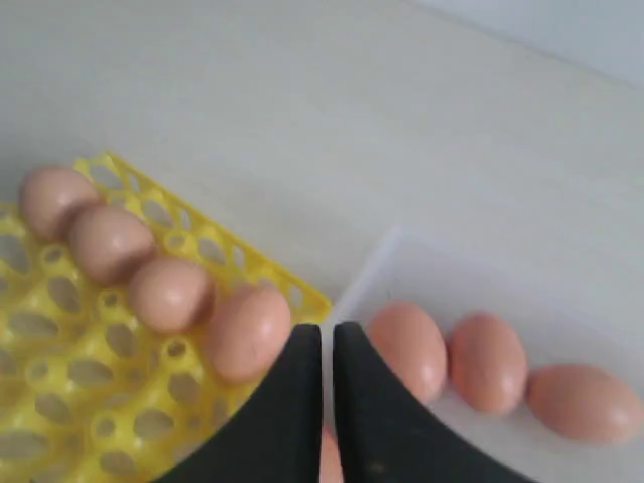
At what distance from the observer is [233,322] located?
0.24m

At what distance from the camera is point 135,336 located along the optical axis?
27.1 cm

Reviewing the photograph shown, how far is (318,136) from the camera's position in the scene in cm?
39.4

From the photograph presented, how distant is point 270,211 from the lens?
1.178 ft

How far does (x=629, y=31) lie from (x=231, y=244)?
1.141 ft

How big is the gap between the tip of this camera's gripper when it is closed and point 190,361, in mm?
164

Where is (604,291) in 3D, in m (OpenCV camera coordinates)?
(0.192, 0.047, 0.339)

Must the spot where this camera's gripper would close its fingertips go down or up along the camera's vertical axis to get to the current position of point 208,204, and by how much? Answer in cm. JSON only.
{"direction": "up", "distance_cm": 4.6}

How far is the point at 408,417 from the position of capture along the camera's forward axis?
76 millimetres

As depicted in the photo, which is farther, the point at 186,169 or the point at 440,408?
the point at 186,169

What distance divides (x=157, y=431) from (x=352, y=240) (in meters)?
0.17

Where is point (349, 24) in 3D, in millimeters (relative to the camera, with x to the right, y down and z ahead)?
(27, -181, 458)

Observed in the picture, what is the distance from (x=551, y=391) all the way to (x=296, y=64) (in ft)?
1.04

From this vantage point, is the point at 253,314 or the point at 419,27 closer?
the point at 253,314

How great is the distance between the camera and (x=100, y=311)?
27.1 cm

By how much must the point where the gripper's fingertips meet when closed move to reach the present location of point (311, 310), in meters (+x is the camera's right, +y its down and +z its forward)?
(-0.007, 0.019, 0.175)

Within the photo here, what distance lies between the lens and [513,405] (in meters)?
0.27

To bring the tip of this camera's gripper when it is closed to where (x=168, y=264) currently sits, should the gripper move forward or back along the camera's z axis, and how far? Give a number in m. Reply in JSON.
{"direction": "forward", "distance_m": 0.144}

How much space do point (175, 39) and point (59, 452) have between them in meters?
0.34

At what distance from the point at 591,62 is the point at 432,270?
0.25 meters

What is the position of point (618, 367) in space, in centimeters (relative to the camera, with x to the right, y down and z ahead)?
(18.6, 9.1, 31.3)

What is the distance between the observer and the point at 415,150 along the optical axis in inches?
15.40

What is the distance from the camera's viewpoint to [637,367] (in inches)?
12.33

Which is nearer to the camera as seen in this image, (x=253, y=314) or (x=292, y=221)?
(x=253, y=314)

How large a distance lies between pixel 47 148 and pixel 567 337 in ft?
1.29

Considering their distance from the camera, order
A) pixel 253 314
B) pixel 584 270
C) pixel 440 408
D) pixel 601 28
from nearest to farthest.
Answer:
1. pixel 253 314
2. pixel 440 408
3. pixel 584 270
4. pixel 601 28

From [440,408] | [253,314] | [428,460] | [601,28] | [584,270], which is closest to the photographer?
[428,460]
